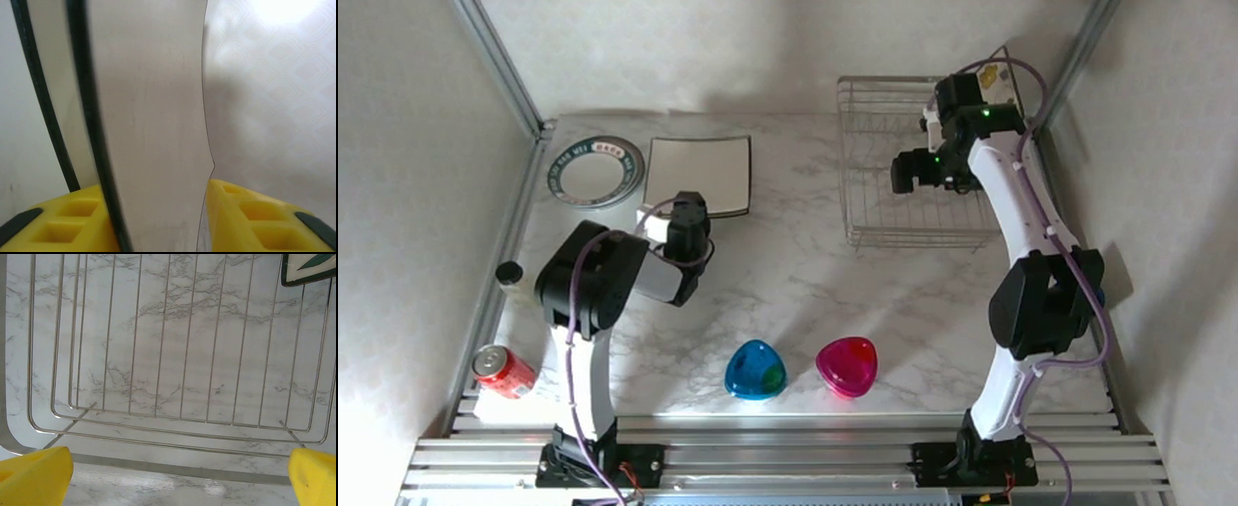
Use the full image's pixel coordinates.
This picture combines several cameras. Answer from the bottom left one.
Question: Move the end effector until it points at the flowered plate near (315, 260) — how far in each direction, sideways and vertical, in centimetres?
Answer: About 12.5 centimeters to the right and 8.3 centimeters up.

